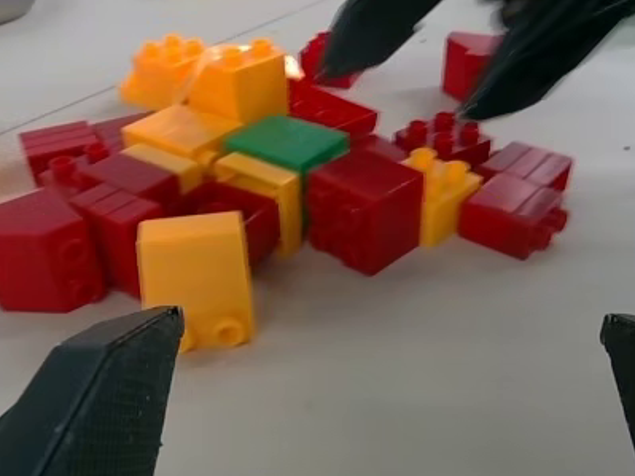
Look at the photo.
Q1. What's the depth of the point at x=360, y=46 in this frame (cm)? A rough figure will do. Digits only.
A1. 27

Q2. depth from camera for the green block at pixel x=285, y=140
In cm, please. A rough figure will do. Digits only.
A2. 25

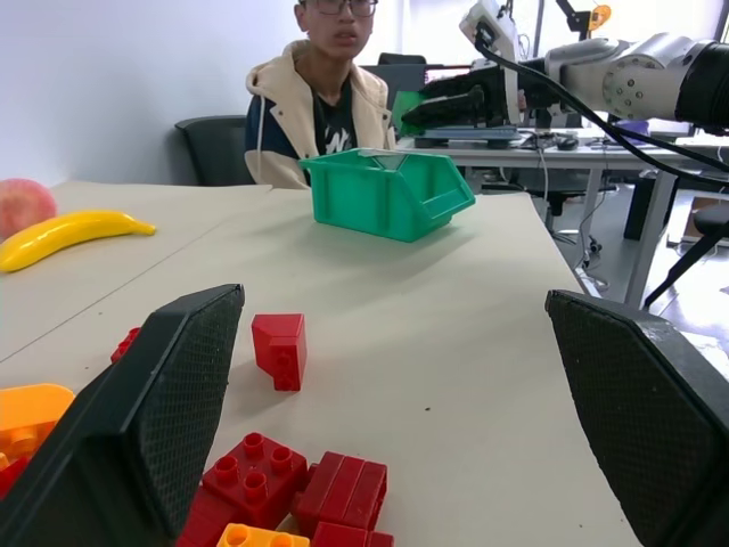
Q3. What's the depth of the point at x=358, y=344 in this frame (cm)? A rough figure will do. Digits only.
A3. 31

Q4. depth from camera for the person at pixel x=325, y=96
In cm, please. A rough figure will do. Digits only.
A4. 94

